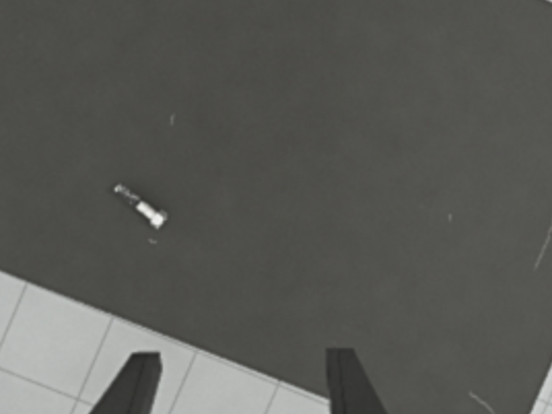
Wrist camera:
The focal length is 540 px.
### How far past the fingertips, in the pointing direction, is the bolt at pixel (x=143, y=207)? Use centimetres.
Roughly 15 cm.

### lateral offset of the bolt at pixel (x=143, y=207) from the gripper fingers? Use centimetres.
Left: 6 cm.

